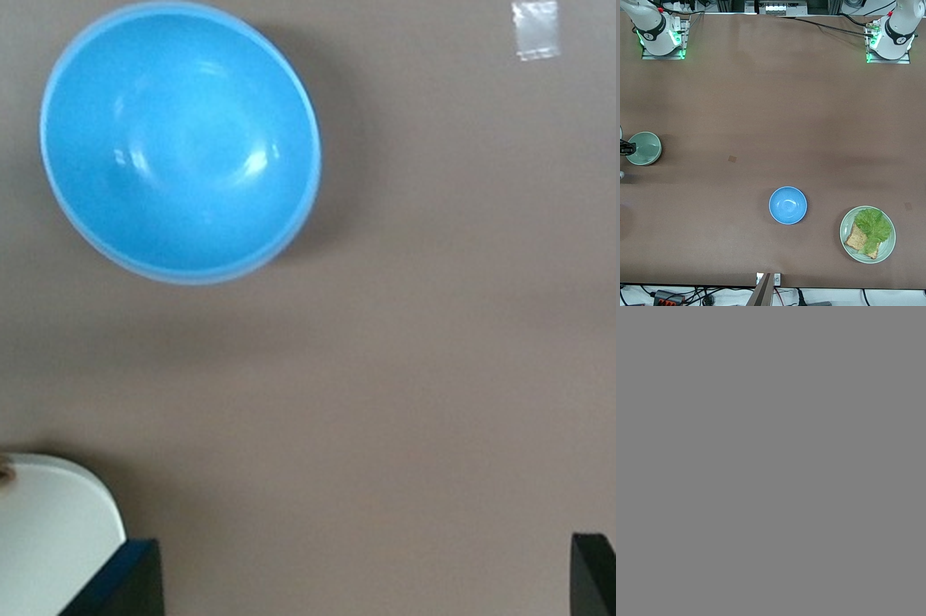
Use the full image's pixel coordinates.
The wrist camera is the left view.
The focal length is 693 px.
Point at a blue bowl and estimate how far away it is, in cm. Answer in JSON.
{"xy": [180, 141], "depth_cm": 37.9}
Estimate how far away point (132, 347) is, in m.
0.423
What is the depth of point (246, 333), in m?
0.426
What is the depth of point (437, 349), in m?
0.438
